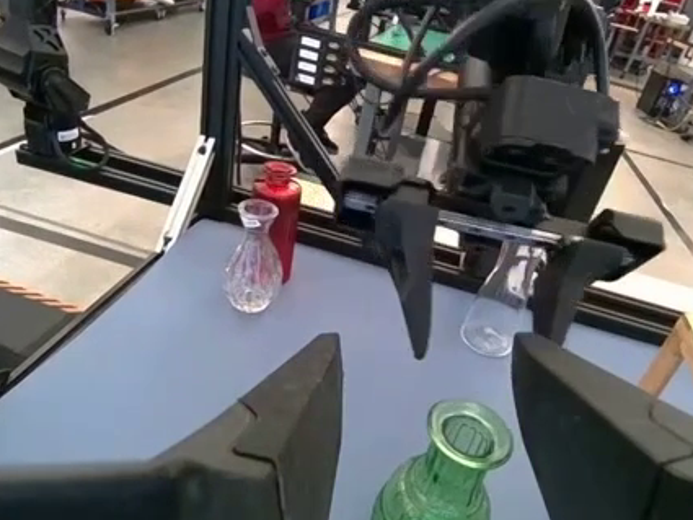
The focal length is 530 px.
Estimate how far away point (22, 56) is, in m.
0.642
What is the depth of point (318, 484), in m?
0.082
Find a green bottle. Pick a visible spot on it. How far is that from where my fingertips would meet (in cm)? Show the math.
Where the fingertips would meet: at (424, 364), depth ≈ 10.9 cm
Green bottle: at (431, 514), depth ≈ 32.6 cm
Forward = object depth - fingertip depth = 32.6 - 10.9 = 21.7 cm
Right of the fingertips ≈ 2.5 cm
Down from the fingertips ≈ 13.0 cm
Distance = √(forward² + right² + down²) = √(21.7² + 2.5² + 13.0²) = 25.4 cm
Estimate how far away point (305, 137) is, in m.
0.641
